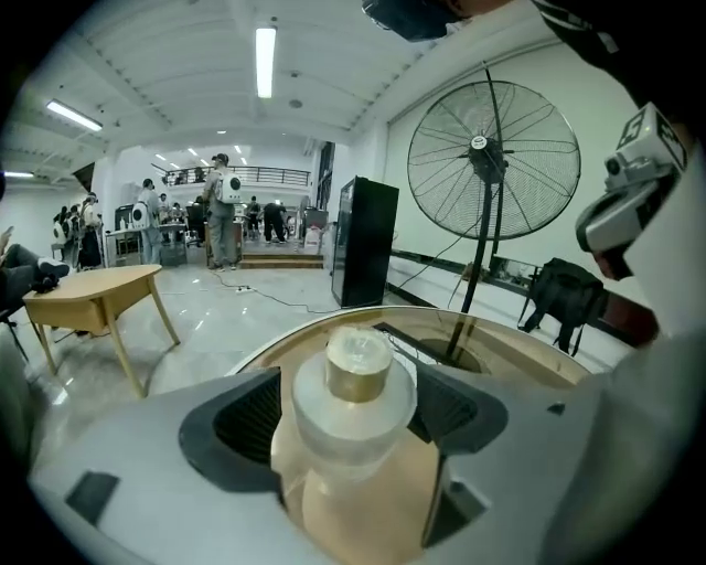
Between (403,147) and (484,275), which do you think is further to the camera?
(403,147)

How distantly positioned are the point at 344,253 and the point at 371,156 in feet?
6.740

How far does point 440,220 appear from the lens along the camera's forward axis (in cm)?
76.7

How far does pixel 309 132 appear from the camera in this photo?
8.538ft

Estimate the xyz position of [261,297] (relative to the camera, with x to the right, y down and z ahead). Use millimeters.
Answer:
(-900, 128, 1500)

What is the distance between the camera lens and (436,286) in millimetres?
1523

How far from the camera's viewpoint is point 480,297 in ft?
3.792

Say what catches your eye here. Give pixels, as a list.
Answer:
- tall standing fan (493, 159)
- small container (355, 397)

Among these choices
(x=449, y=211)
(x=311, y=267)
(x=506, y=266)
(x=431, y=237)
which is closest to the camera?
(x=449, y=211)

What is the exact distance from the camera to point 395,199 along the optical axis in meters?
1.312

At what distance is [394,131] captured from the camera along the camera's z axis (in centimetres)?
198.5

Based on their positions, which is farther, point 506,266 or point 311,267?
point 311,267

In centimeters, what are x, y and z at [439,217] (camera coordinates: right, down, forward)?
(44.0, -34.3, 77.2)

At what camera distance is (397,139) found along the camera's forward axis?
195.9 cm

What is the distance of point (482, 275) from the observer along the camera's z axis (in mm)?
1272

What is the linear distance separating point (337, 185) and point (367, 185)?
307.8 centimetres

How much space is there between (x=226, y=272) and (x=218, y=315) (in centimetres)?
147.6

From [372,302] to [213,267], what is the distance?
101.31 inches
